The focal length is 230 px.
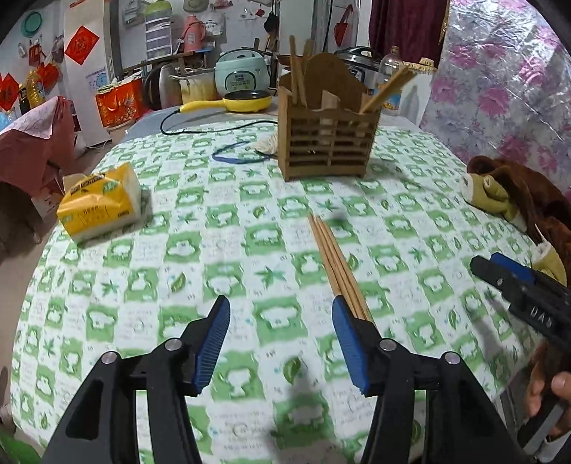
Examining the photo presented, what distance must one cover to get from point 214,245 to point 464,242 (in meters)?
0.359

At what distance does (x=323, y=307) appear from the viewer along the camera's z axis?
0.208 metres

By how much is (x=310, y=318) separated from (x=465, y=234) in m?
0.295

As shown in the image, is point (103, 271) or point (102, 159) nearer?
point (103, 271)

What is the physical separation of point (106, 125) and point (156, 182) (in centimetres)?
180.2

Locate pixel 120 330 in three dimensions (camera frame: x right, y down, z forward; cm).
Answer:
(-16.2, 9.5, 16.8)

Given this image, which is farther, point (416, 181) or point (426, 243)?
point (416, 181)

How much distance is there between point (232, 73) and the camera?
2.261 feet

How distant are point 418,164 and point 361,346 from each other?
48.3cm

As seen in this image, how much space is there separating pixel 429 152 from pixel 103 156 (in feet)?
7.775

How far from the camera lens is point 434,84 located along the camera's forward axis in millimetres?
573

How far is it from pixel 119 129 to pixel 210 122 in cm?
148.9

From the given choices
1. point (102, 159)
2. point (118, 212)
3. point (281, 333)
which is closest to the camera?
point (281, 333)

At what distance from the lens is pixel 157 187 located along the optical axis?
0.328 metres

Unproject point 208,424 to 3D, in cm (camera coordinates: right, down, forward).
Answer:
(-6.0, 14.9, 12.4)

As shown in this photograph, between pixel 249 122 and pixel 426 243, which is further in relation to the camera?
pixel 249 122

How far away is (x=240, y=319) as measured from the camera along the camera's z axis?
0.640 ft

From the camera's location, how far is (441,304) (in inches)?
8.22

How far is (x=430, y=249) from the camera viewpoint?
0.870 ft

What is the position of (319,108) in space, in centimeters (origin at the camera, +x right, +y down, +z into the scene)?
(5.3, -19.4, 32.0)

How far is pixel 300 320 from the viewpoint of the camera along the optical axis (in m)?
0.199

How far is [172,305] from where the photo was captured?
0.196 meters

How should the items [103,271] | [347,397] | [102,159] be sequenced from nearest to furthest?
1. [347,397]
2. [103,271]
3. [102,159]
